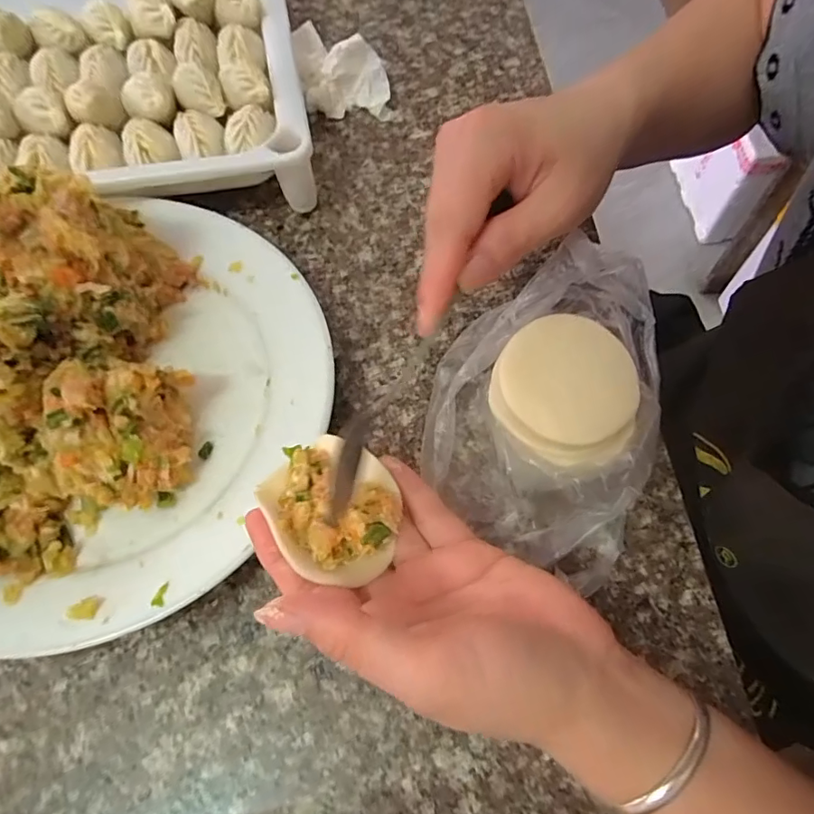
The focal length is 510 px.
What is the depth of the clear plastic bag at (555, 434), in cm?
25.7
